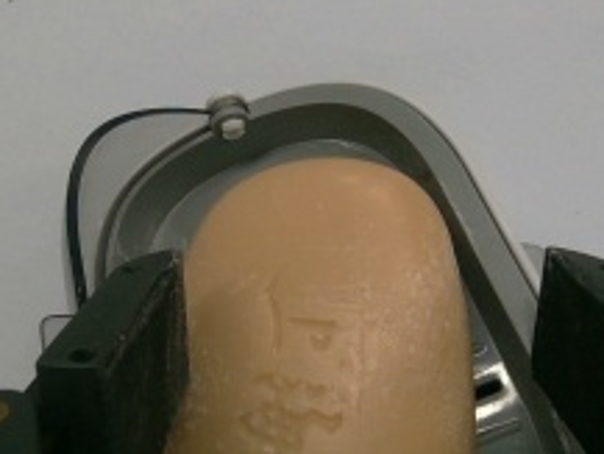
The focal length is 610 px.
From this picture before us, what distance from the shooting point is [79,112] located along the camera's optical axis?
205 millimetres

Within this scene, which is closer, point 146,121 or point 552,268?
point 552,268

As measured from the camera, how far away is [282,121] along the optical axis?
145mm

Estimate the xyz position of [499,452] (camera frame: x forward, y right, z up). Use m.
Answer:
(0.094, 0.031, -0.036)

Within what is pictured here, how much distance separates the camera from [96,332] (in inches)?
2.76

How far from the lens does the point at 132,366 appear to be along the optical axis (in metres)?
0.069

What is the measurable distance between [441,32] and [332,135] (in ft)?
0.342

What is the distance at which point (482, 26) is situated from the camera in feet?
0.748

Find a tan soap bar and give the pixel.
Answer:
(321, 385)

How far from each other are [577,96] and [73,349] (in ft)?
0.645

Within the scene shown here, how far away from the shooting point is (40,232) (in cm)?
18.1

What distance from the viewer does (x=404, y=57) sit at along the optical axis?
0.720 ft

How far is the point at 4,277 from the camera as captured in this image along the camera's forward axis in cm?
17.3

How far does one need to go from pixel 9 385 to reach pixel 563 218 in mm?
166

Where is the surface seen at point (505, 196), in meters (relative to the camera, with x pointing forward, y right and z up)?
(0.189, 0.063, 0.009)

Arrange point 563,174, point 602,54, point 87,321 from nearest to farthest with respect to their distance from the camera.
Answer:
point 87,321, point 563,174, point 602,54

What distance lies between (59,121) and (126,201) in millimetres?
77

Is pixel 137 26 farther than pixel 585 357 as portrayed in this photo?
Yes
